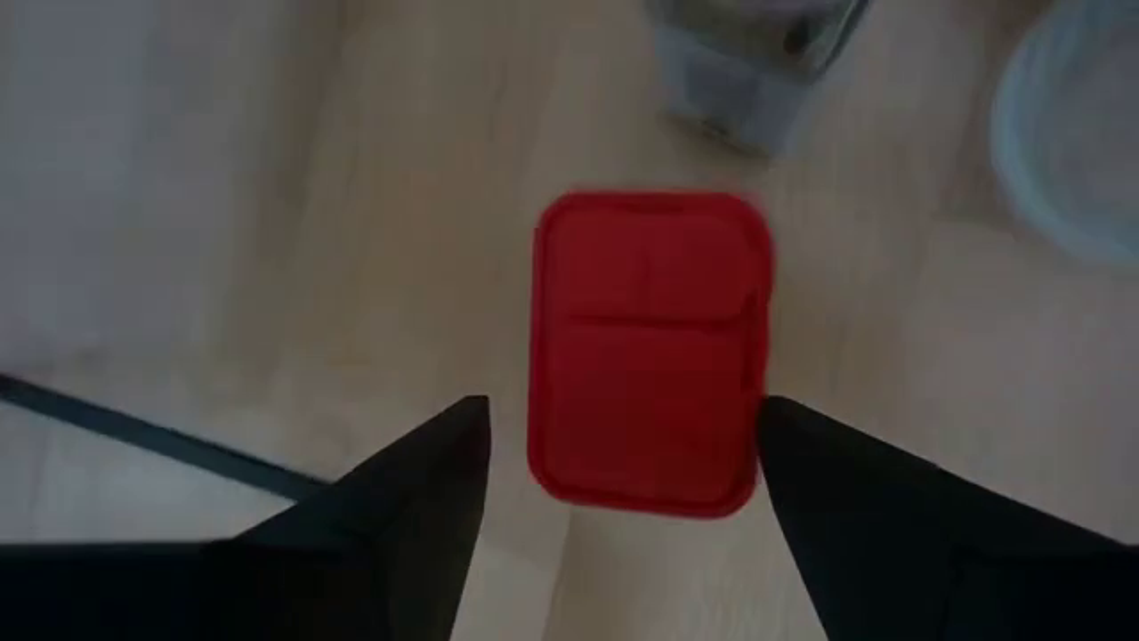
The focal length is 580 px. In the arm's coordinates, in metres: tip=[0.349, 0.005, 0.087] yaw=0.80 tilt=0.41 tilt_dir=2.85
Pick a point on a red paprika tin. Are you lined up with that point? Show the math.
Red paprika tin: at (650, 349)
Where the gripper would land: (629, 422)
Offset right in the picture ≈ 0.004 m
Offset up in the picture ≈ 0.014 m
Picture right, in the arm's axes = (cos(yaw), sin(yaw)) = (cos(0.80), sin(0.80)) = (0.697, 0.717)
Picture up, in the arm's axes = (-sin(yaw), cos(yaw)) = (-0.717, 0.697)
Move = offset right × picture right + offset up × picture up = 0.004 × (0.697, 0.717) + 0.014 × (-0.717, 0.697) = (-0.007, 0.013) m
Goal = tip + move = (0.349, 0.005) + (-0.007, 0.013) = (0.342, 0.018) m
Length of the move = √((-0.007)² + 0.013²) = 0.015 m
Lined up (within 0.02 m)? 0.015 < 0.02, so yes
